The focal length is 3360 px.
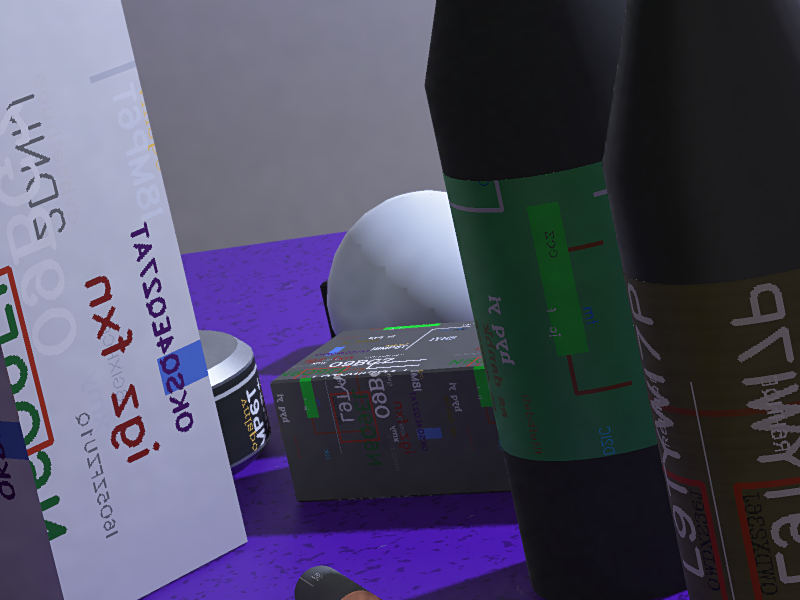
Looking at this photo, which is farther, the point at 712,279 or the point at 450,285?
the point at 450,285

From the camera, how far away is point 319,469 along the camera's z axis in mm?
1002

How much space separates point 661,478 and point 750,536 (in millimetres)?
142

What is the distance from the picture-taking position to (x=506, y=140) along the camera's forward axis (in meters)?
0.836

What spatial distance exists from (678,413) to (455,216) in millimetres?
157

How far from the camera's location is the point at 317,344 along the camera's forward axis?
3.898 ft

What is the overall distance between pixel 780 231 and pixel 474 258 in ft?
0.566

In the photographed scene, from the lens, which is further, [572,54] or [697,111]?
[572,54]

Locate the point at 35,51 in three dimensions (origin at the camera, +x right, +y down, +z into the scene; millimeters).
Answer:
(-100, -68, 919)

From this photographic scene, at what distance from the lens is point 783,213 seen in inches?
27.34

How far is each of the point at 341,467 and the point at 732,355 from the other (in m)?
0.309

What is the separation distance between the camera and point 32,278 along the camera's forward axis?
0.920 metres

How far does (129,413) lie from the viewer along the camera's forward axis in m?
0.946

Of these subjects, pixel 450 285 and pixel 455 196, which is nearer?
pixel 455 196

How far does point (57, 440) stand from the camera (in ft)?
3.043

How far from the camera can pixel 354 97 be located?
60.82 inches

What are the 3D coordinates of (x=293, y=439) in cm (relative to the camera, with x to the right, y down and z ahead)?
(-3.2, 4.2, 100.2)

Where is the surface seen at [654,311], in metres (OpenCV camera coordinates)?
(0.054, 0.002, 0.713)

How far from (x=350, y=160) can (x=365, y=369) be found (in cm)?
57.2

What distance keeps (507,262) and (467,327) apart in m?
0.165

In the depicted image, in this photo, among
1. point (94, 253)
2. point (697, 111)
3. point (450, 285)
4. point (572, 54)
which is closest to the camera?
point (697, 111)

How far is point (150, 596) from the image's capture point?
953 mm

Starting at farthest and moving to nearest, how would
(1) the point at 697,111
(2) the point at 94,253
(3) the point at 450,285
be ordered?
1. (3) the point at 450,285
2. (2) the point at 94,253
3. (1) the point at 697,111
